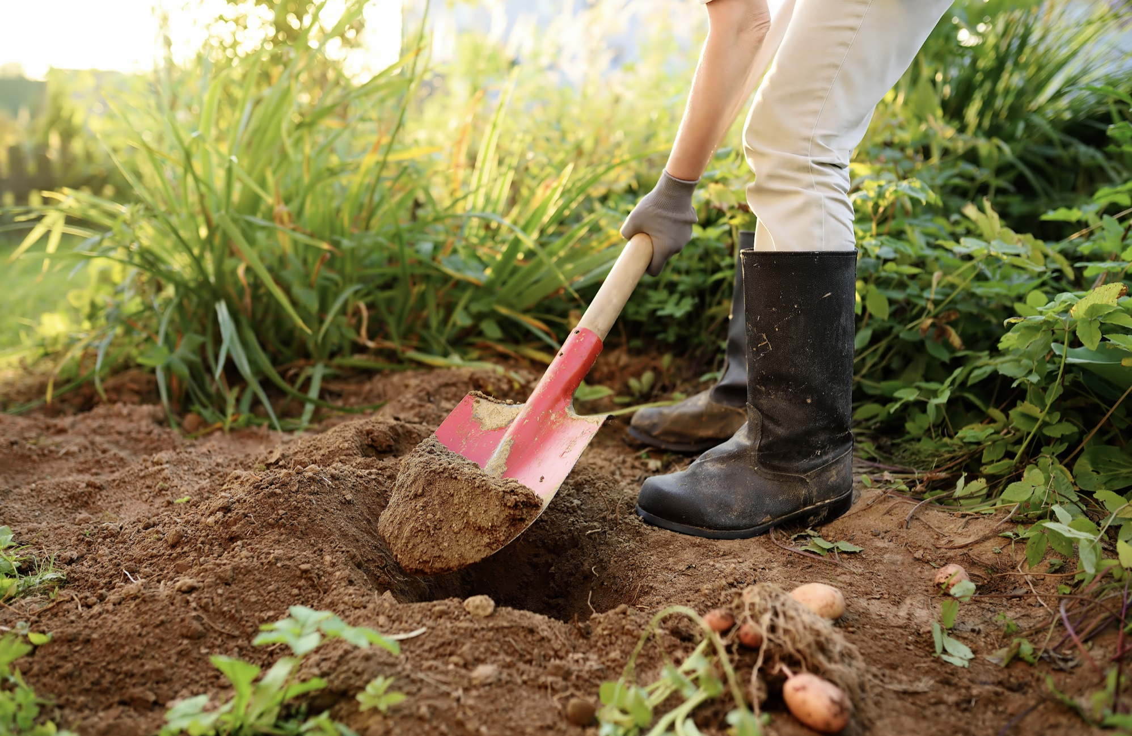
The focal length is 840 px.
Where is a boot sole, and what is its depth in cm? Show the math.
Location: (761, 529)
Opposite edges: (641, 517), (851, 504)
Size in pixels = √((851 − 641)² + (517 − 504)²) = 210 px
Actual size ≈ 29.2 cm
Depth = focal length × actual size ÷ size in pixels = 840 × 29.2 ÷ 210 = 116.8 cm
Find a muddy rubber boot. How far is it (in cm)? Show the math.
Location: (777, 409)
Opposite edges: (731, 538), (833, 253)
Size in pixels = √((833 − 731)² + (538 − 253)²) = 303 px
Actual size ≈ 41.4 cm
Depth = focal length × actual size ÷ size in pixels = 840 × 41.4 ÷ 303 = 114.8 cm
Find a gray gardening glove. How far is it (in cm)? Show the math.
Location: (663, 219)
Opposite edges: (649, 274), (676, 178)
Size in pixels = √((676 − 649)² + (274 − 178)²) = 100 px
Actual size ≈ 14.5 cm
Depth = focal length × actual size ÷ size in pixels = 840 × 14.5 ÷ 100 = 121.8 cm
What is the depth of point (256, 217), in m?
1.666
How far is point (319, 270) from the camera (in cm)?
168.8
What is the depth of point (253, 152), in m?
1.716
